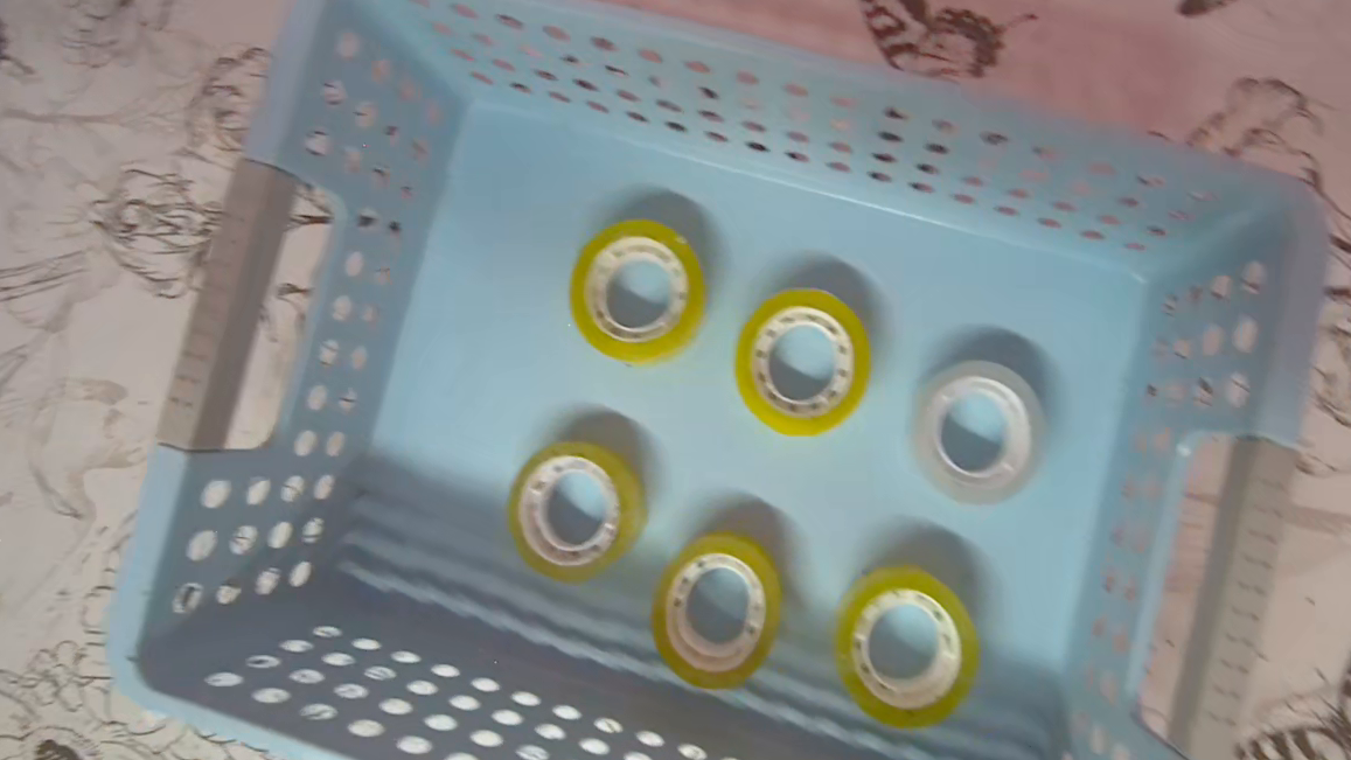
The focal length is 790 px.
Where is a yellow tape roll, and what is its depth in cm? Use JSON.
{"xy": [570, 559], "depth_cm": 28.3}
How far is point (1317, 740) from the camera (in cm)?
27.6
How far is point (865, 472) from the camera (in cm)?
29.0
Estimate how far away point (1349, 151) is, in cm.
29.1
